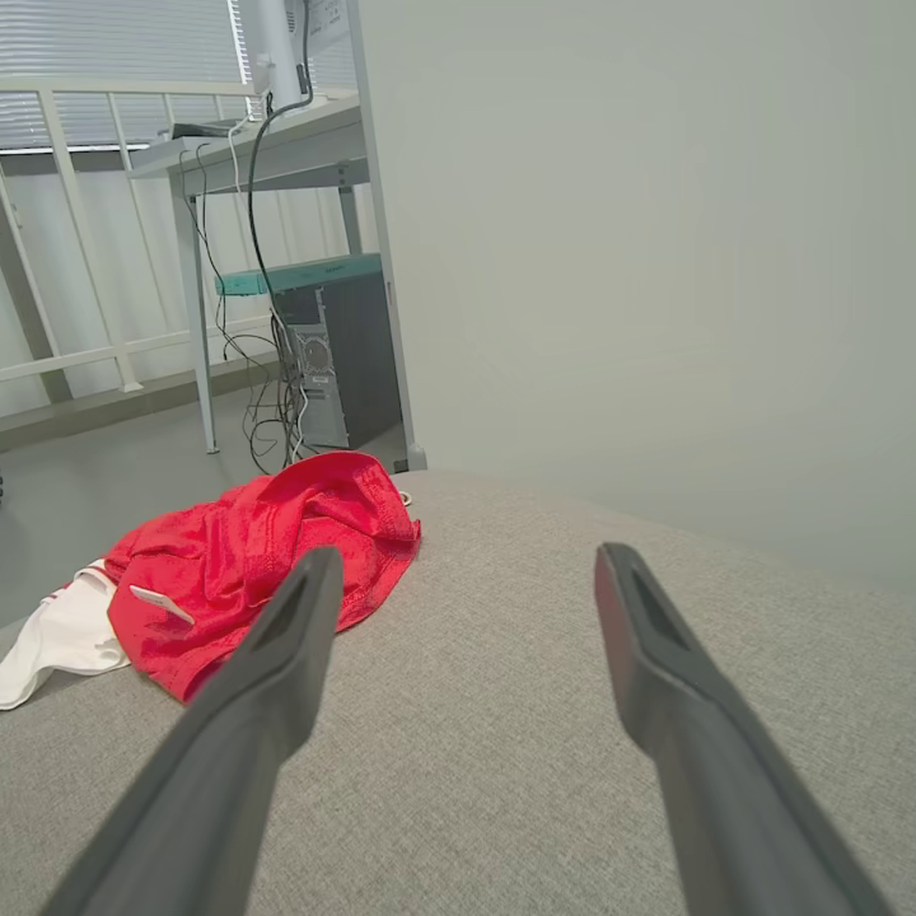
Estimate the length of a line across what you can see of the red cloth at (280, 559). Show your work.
Real size ≈ 18.3 cm
Edges: (116, 634), (401, 505)
Size in the image = √((401 - 116)² + (634 - 505)²) = 313 px
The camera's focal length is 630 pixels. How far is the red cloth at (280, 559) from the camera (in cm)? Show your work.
Distance from the camera = focal length · real size / size in the image = 630 · 18.3 / 313 = 36.8 cm
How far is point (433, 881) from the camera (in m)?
0.218
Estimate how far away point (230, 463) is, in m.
1.780
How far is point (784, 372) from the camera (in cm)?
60.4
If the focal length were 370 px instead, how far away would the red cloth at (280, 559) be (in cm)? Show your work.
Distance from the camera = focal length · real size / size in the image = 370 · 18.3 / 313 = 21.6 cm
